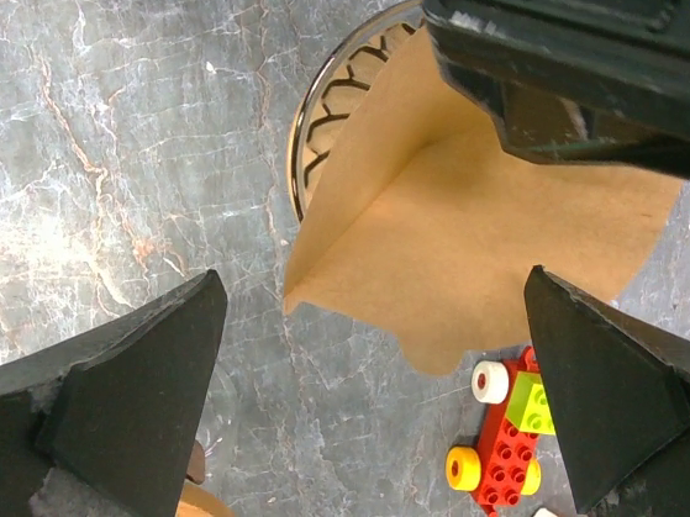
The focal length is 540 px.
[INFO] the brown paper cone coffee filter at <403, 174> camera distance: 192 millimeters.
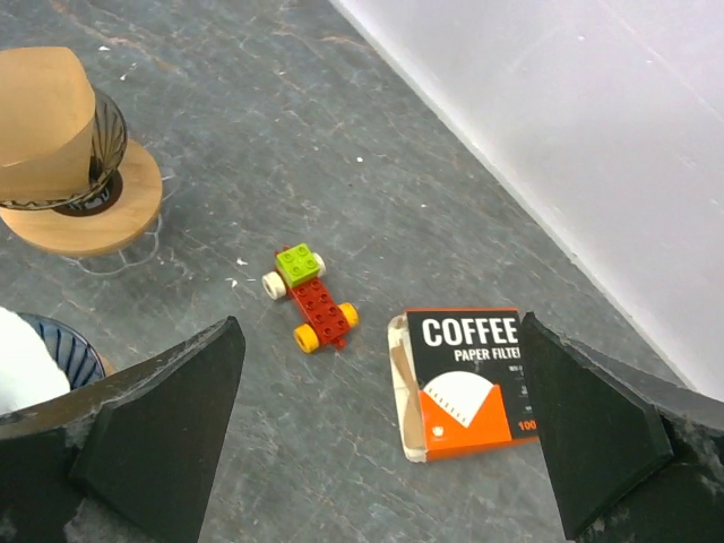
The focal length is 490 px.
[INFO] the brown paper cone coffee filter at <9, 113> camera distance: 323 millimeters.
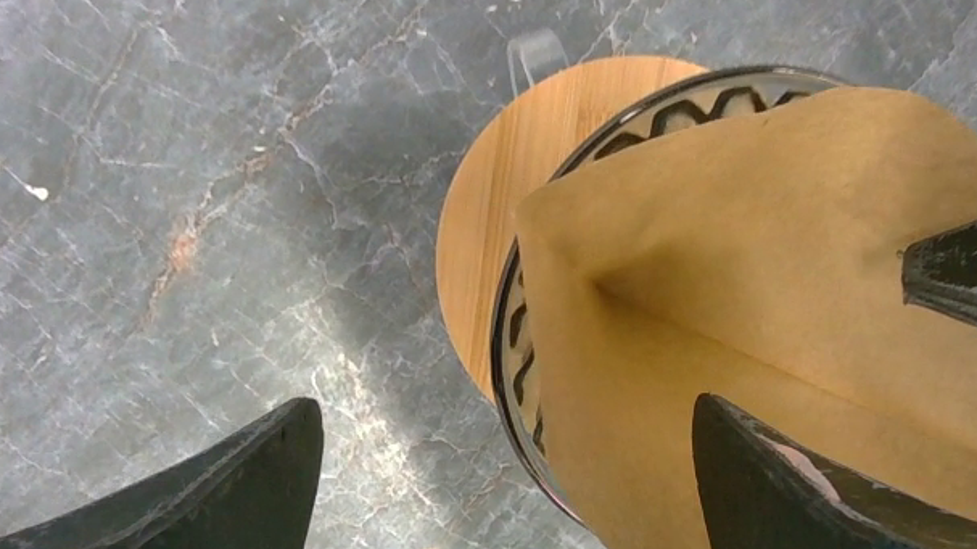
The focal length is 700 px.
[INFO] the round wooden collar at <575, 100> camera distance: 198 millimeters.
